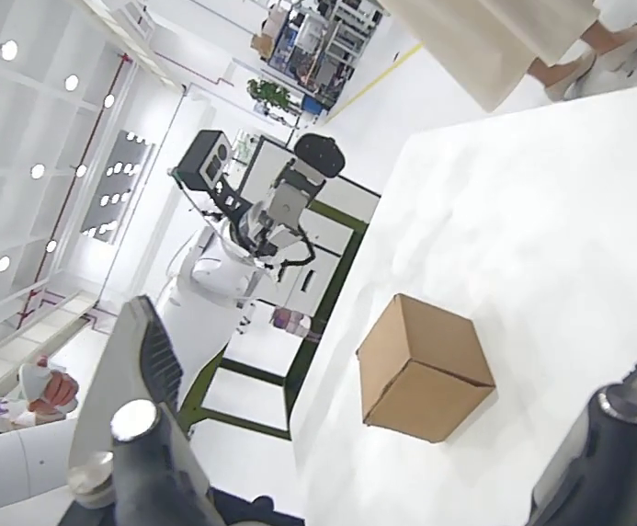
Does the camera see the surface at (149, 271) from a shorter distance than the carton located at (421, 371)? Reply YES or NO.

NO

Determine the distance from the surface at (514, 305) to the carton located at (421, 371).

0.10 m

Which lies at a shorter distance from the camera: the surface at (264, 18) or the surface at (106, 245)?

the surface at (264, 18)

Estimate the camera's range to the surface at (269, 82).

5.66 m

How much deeper does the surface at (209, 155) sit in the image than the surface at (463, 434)?

0.11 m

